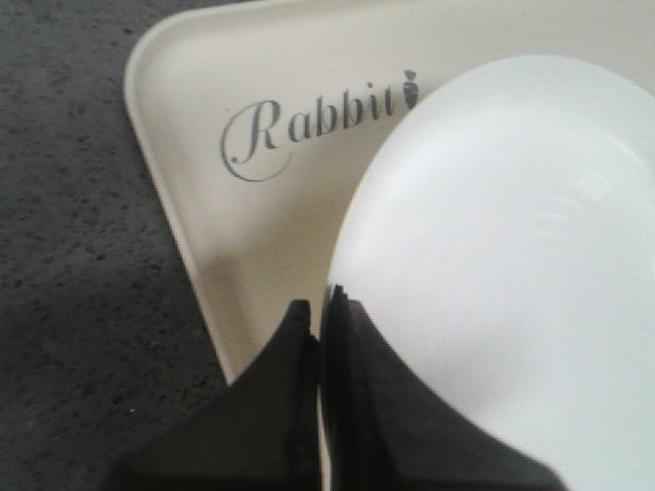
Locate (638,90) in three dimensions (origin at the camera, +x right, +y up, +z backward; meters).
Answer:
(0.107, 0.046, -0.176)

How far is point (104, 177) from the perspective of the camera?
0.589 ft

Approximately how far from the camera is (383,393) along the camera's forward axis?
78 mm

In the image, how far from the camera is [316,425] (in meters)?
0.09

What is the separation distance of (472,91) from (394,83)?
0.07m

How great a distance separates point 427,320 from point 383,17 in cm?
14.6

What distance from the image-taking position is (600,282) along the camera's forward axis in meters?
0.19

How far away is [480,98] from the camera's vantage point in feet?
0.53

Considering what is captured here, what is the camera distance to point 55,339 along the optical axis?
0.16 metres

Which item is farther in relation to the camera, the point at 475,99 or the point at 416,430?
the point at 475,99

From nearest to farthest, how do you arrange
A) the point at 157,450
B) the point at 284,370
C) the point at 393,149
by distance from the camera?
the point at 157,450, the point at 284,370, the point at 393,149

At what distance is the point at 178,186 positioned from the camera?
185 millimetres

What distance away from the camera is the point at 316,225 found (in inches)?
7.81

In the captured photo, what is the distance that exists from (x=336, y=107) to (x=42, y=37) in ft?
0.37

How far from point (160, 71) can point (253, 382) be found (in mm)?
145

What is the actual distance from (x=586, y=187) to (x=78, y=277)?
18.3 centimetres

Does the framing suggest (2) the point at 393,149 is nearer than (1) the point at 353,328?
No

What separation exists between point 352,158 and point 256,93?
1.86 inches

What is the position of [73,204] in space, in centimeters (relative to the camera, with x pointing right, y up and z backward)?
(-8.8, 0.6, -17.4)

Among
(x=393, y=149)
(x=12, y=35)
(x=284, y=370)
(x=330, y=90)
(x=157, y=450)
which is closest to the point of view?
(x=157, y=450)

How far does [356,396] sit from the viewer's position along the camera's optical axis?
0.267 feet

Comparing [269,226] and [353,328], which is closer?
[353,328]

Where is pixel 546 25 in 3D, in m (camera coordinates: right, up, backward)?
(0.118, 0.107, -0.274)
